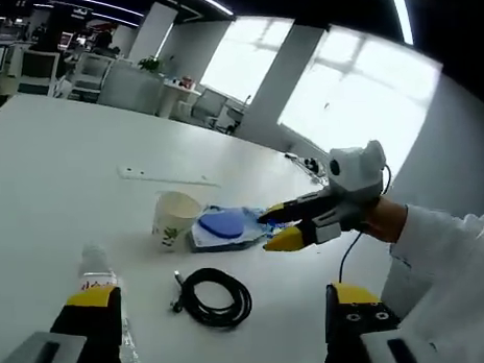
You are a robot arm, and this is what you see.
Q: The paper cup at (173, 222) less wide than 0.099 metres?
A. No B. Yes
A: B
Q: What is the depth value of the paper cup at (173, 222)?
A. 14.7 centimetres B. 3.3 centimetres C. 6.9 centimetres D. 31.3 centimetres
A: D
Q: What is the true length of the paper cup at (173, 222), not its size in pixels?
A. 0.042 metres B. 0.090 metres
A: B
